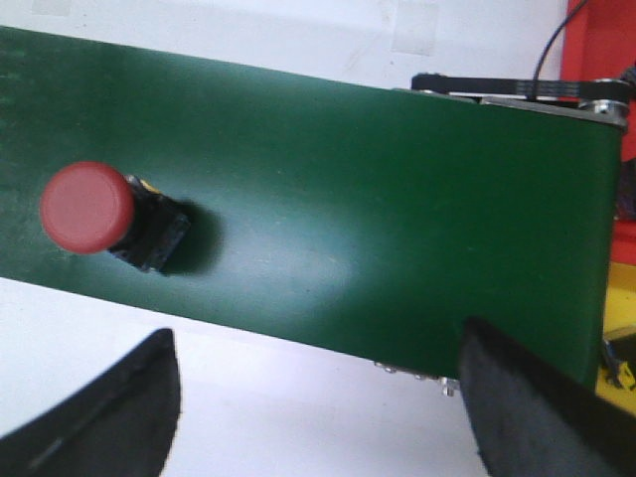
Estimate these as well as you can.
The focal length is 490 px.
end effector approach offset of the red button located at 86,204 = 9.1 cm.
offset from gripper axis to the red button located at 86,204 = Left: 9.6 cm / up: 0.9 cm.
